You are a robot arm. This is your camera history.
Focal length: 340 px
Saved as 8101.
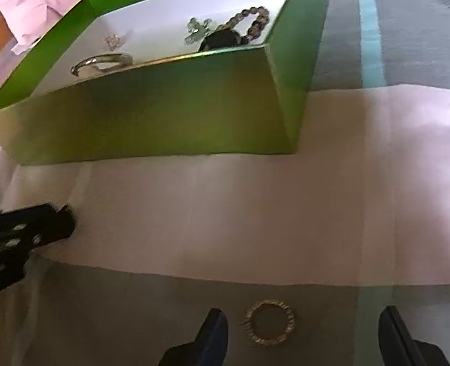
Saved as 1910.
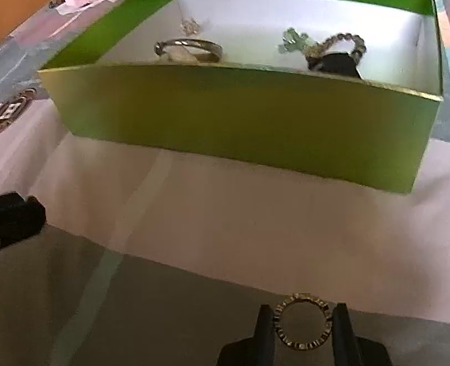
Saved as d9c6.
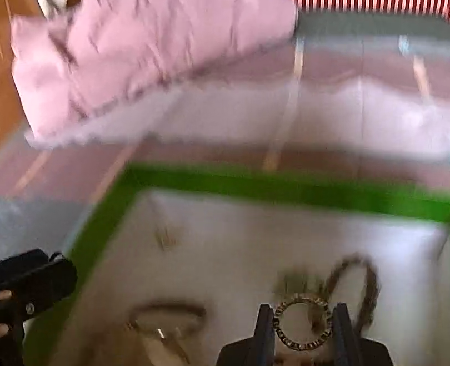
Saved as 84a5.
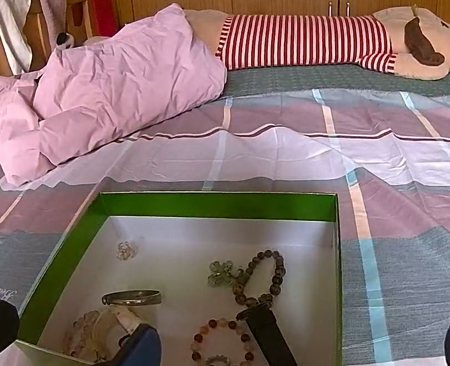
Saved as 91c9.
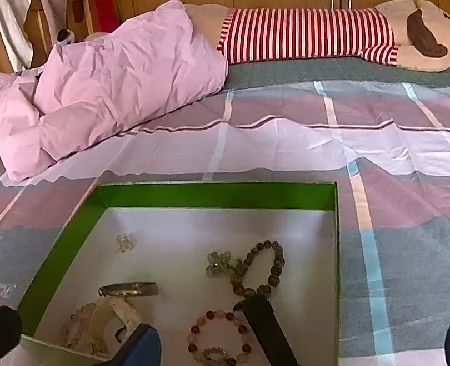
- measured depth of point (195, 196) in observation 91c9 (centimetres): 36.3
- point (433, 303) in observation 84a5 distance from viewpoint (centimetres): 26.8
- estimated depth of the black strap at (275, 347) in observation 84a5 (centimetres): 24.5
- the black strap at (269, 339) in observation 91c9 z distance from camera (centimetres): 24.2
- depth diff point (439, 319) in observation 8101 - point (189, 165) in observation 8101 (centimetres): -9.9
